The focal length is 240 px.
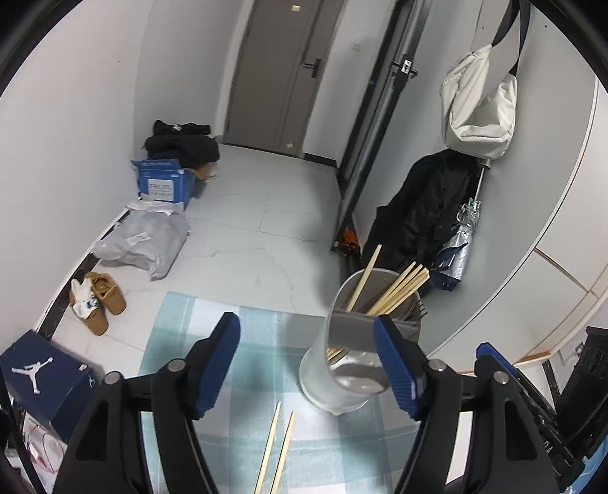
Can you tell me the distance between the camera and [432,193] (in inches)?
18.09

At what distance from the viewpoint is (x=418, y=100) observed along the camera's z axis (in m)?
0.782

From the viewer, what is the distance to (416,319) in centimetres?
23.9

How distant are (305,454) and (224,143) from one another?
8.619 ft

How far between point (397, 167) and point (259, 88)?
179.8 cm

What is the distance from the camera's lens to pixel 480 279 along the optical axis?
42.3cm

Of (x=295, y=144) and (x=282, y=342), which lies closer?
(x=282, y=342)

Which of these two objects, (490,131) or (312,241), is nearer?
(490,131)

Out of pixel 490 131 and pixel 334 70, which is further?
pixel 334 70

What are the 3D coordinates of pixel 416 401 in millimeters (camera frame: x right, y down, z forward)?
(38, 52, 62)

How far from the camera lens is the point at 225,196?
1.448 m

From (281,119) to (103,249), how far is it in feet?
6.703

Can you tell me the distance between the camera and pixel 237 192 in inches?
59.96

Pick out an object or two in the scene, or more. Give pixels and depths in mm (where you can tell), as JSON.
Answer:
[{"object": "metal utensil holder", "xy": [355, 366], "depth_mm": 223}, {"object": "blue-and-white checked cloth", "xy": [209, 326]}, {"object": "umbrella", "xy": [459, 242], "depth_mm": 444}, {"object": "blue shoe box", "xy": [46, 378]}, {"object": "black jacket", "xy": [424, 211], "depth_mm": 477}, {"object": "white bag", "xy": [478, 107], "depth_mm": 369}]

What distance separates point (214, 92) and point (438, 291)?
2.284 metres

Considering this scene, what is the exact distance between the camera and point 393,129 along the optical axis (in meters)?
0.995

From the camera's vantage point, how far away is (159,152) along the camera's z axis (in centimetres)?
96.1

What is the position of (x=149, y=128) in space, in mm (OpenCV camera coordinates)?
(-849, -669, 997)
